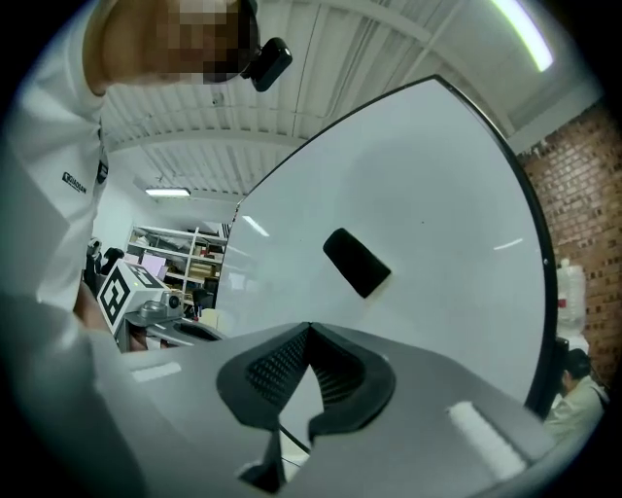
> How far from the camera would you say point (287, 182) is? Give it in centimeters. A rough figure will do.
It's about 53cm away.
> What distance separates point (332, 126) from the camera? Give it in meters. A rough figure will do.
Point (332, 126) sits about 0.44m away.
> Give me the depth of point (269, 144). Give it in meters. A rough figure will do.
Roughly 1.85m.
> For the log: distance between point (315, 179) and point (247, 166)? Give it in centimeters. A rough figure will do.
About 278cm.
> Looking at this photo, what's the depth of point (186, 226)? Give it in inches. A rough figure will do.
About 140in.
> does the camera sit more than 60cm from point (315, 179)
No
